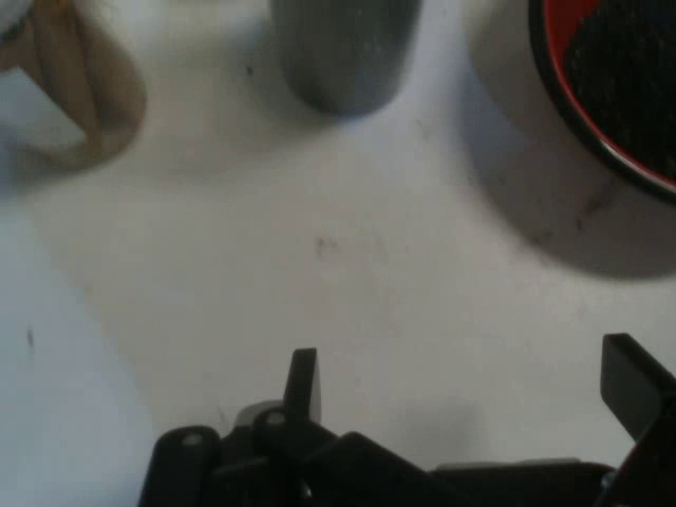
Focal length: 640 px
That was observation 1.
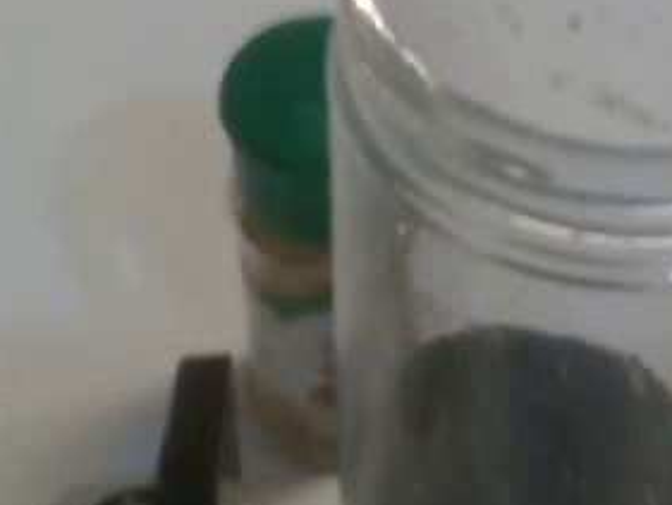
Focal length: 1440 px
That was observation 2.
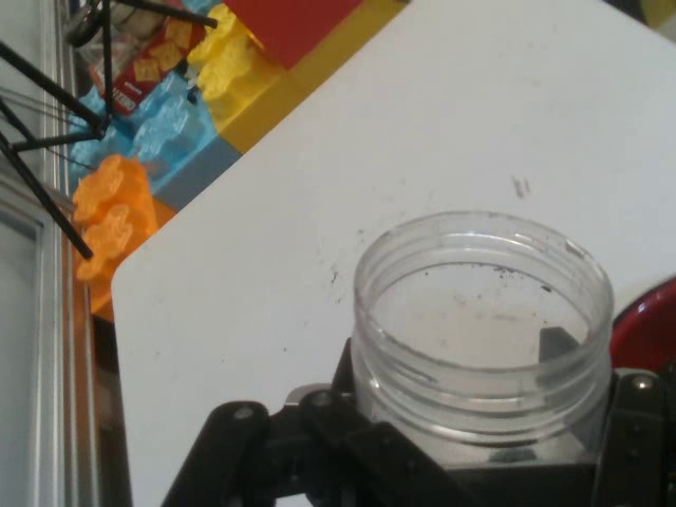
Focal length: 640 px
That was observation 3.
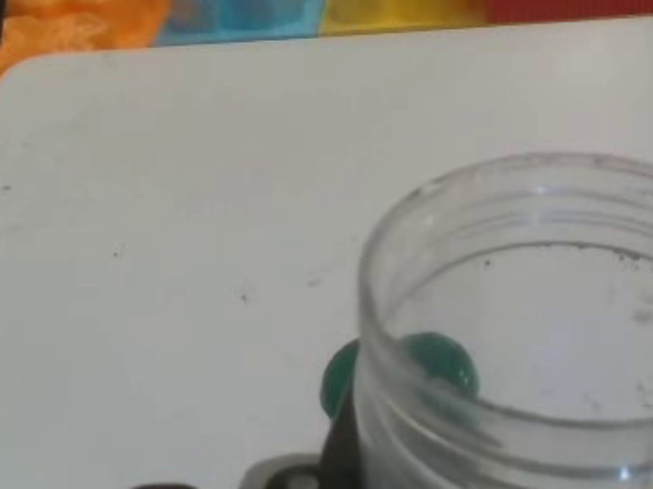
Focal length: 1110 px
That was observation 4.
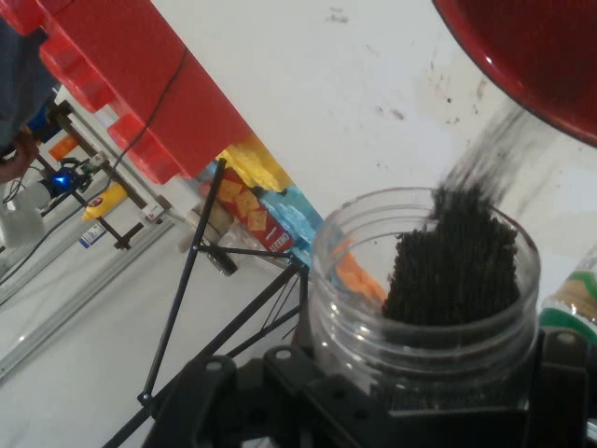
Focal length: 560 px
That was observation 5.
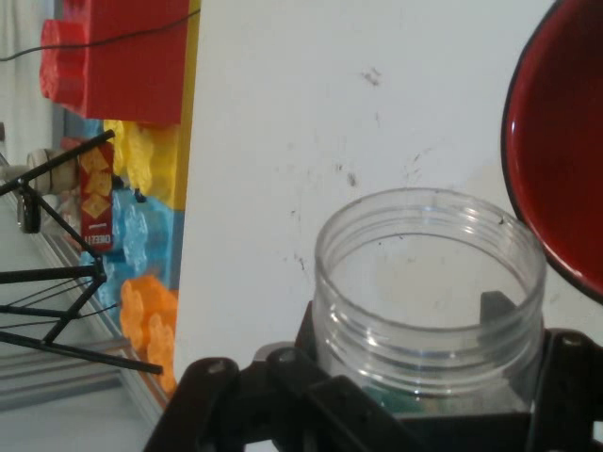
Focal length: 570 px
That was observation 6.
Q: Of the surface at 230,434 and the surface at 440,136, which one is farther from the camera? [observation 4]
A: The surface at 440,136
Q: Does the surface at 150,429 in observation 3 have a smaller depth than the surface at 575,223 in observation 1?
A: No
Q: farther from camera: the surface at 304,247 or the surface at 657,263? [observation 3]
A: The surface at 304,247
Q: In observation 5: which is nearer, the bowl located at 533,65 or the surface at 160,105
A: The bowl located at 533,65
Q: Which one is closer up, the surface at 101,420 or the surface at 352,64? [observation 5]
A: The surface at 352,64
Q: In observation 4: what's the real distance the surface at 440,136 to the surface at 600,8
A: 44.4 cm
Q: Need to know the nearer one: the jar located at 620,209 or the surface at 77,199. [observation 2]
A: The jar located at 620,209
